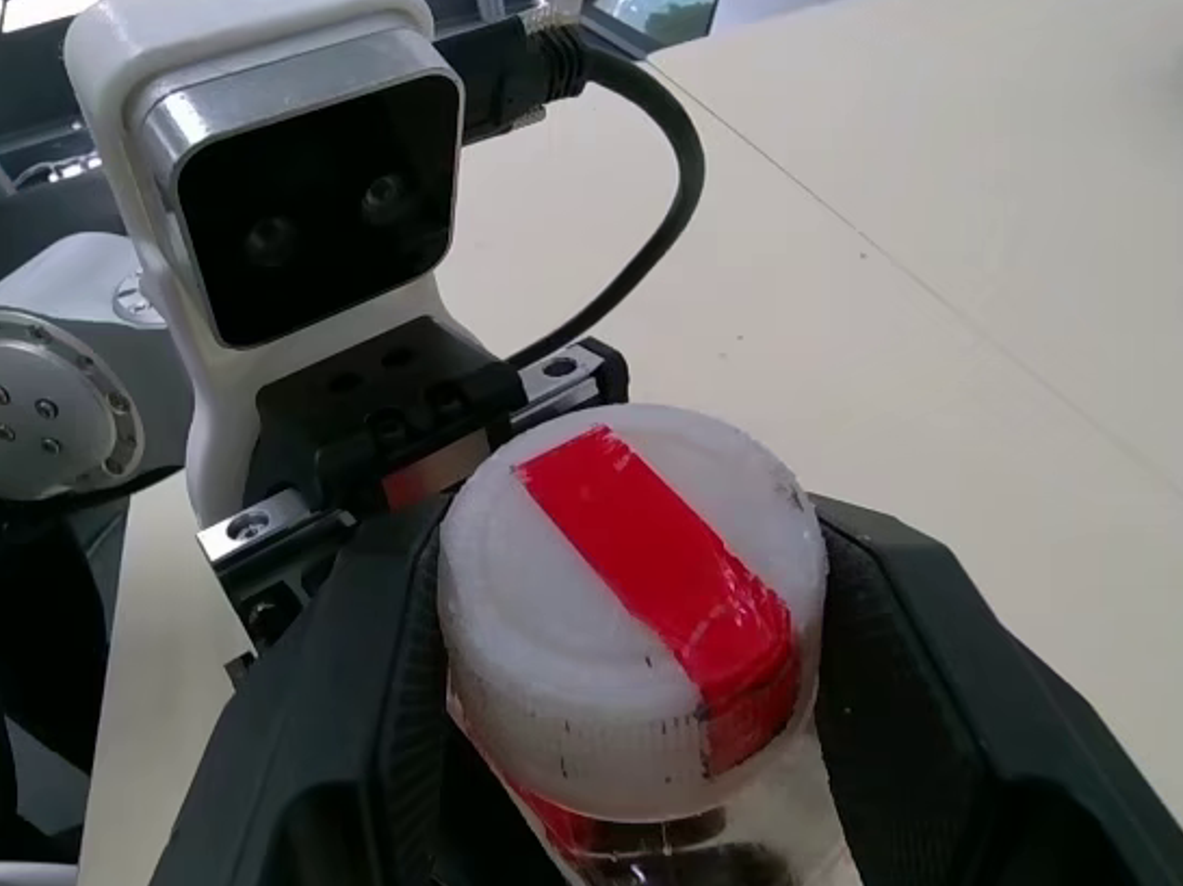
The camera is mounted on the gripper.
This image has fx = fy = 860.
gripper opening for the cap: 0.035 metres
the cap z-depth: 0.080 metres
